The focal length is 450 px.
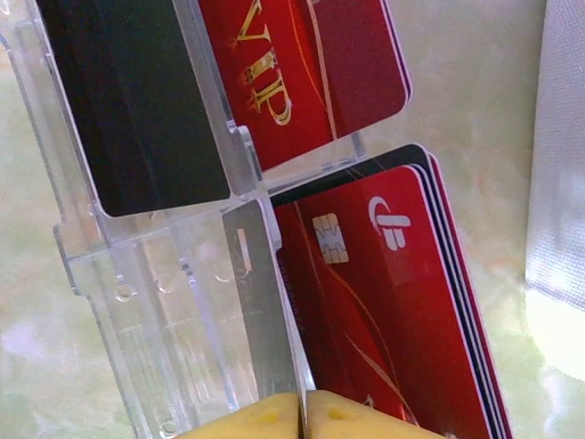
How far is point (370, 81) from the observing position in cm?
8.1

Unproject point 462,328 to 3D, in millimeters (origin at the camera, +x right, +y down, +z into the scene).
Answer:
(29, 19, 75)

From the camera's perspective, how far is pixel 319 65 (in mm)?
89

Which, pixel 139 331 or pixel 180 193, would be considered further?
pixel 139 331

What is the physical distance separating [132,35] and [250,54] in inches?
1.34

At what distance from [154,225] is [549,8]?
18.6cm

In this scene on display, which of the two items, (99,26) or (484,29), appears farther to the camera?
(484,29)

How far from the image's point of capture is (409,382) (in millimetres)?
88

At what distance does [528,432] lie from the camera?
7.56 inches

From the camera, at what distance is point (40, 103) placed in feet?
0.60

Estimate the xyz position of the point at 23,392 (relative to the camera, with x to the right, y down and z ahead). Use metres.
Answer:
(-0.114, 0.074, 0.184)

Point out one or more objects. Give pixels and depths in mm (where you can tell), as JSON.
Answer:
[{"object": "dark card", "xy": [121, 79], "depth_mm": 113}, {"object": "clear stand", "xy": [144, 307]}, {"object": "thin credit card", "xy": [260, 307]}, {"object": "red VIP card", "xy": [292, 56], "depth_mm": 94}]

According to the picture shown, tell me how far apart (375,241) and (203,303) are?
0.12 m

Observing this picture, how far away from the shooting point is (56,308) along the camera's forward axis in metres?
0.18

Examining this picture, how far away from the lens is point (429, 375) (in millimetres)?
83

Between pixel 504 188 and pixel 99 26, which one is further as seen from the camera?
pixel 504 188

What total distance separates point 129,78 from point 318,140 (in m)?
0.06

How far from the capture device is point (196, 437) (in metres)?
0.07
